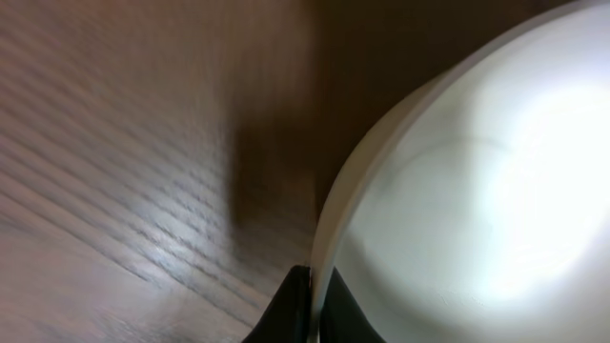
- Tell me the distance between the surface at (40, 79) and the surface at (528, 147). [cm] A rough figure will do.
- roughly 19 cm
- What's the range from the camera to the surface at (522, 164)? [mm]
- Looks like 130 mm.
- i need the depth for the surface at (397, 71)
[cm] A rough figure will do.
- That's 13 cm.
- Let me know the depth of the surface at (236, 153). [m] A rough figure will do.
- The depth is 0.12 m.
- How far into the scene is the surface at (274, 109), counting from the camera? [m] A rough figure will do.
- It's roughly 0.12 m from the lens.
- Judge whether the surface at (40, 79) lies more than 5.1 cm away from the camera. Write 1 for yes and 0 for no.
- 1
